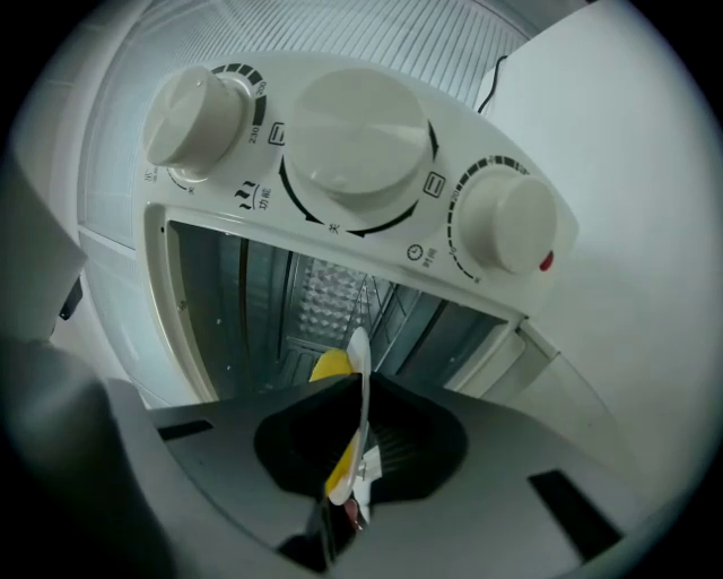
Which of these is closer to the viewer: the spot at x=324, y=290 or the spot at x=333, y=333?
That would be the spot at x=324, y=290.
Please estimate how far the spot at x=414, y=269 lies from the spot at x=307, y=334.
That's roughly 363 mm.
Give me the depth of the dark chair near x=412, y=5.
I don't see a dark chair.
